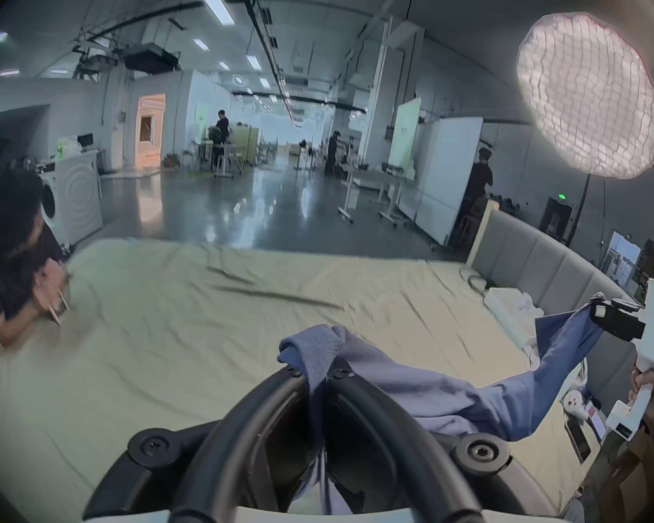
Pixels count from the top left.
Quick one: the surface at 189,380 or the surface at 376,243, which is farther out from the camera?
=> The more distant is the surface at 376,243.
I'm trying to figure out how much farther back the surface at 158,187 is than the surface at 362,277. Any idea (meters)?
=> 2.64 m more distance.
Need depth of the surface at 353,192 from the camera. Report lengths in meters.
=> The surface at 353,192 sits about 3.72 m away.
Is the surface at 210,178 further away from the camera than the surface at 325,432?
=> Yes
